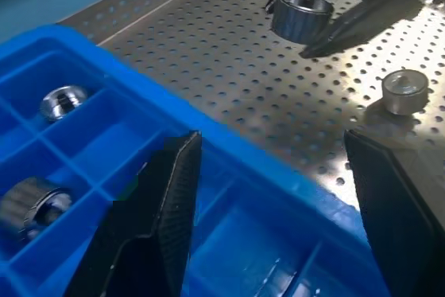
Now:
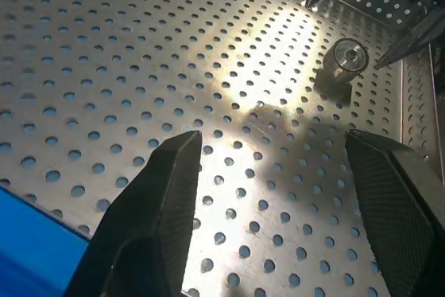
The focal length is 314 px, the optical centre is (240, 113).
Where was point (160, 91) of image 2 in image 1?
[319, 94]
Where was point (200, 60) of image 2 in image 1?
[348, 69]
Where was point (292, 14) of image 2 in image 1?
[429, 19]
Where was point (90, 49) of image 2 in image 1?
[264, 65]
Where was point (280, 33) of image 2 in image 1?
[418, 38]
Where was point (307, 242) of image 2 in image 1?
out of view
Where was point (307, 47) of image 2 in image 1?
out of view
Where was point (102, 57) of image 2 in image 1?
[274, 71]
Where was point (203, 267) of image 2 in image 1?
hidden
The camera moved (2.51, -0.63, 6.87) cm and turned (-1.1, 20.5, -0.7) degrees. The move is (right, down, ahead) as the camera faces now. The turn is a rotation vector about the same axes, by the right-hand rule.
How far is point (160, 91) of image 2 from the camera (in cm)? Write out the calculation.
Match in image 1: (319, 94)
Lens distortion: small
Without the rotation = (319, 94) rotated by (1.1, -20.5, 0.7) degrees = (205, 89)
Parallax in x = 205 − 160 = 45 px
Pixels from centre = 205 − 240 = -35 px
Depth = (focal length × move right − pixels from centre × move ahead) ÷ parallax = (314 × 2.51 − (-35) × 6.87) ÷ 45 = (788.14 − (-240.45)) ÷ 45 = 1028.59 ÷ 45 = 22.9 cm
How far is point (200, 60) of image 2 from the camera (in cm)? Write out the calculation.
Match in image 1: (348, 69)
Lens distortion: small
Without the rotation = (348, 69) rotated by (1.1, -20.5, 0.7) degrees = (232, 66)
Parallax in x = 232 − 200 = 32 px
Pixels from centre = 232 − 240 = -8 px
Depth = (focal length × move right − pixels from centre × move ahead) ÷ parallax = (314 × 2.51 − (-8) × 6.87) ÷ 32 = (788.14 − (-54.96)) ÷ 32 = 843.1 ÷ 32 = 26.3 cm
